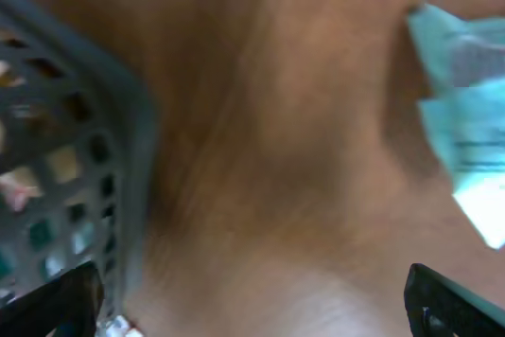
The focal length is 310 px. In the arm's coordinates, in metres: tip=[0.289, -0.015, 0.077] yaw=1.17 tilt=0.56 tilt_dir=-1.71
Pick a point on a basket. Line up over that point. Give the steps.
Basket: pixel (40, 138)
Spot straight below the gripper: (343, 155)
Offset right in the image ≈ -0.126 m
Offset up in the image ≈ 0.012 m
Image right, in the arm's axes = (cos(yaw), sin(yaw)) = (cos(1.17), sin(1.17)) = (0.390, 0.921)
Image up, in the arm's axes = (-sin(yaw), cos(yaw)) = (-0.921, 0.390)
Move = offset right × image right + offset up × image up = -0.126 × (0.390, 0.921) + 0.012 × (-0.921, 0.390) = (-0.060, -0.111) m
Goal = tip + move = (0.289, -0.015) + (-0.060, -0.111) = (0.229, -0.126) m
Length of the move = √((-0.060)² + (-0.111)²) = 0.126 m
Lined up before the move (within 0.02 m)? 0.126 ≥ 0.02, so no
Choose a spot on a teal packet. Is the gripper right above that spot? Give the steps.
Teal packet: pixel (494, 138)
Spot straight below the gripper: (343, 155)
Offset right in the image ≈ 0.050 m
Offset up in the image ≈ 0.041 m
Image right, in the arm's axes = (cos(yaw), sin(yaw)) = (cos(1.17), sin(1.17)) = (0.390, 0.921)
Image up, in the arm's axes = (-sin(yaw), cos(yaw)) = (-0.921, 0.390)
Move = offset right × image right + offset up × image up = 0.050 × (0.390, 0.921) + 0.041 × (-0.921, 0.390) = (-0.018, 0.062) m
Goal = tip + move = (0.289, -0.015) + (-0.018, 0.062) = (0.271, 0.047) m
Length of the move = √((-0.018)² + 0.062²) = 0.065 m
Lined up (within 0.02 m)? 0.065 ≥ 0.02, so no
